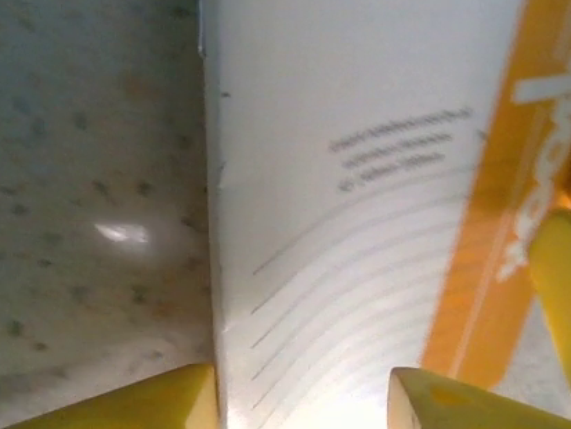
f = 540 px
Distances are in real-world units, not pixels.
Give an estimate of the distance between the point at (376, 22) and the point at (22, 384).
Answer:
8.4 centimeters
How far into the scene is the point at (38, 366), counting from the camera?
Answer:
9.0 centimeters
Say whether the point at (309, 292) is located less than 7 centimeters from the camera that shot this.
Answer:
No
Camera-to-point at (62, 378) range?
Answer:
9.4 centimeters
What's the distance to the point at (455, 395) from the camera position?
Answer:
7.8 centimeters
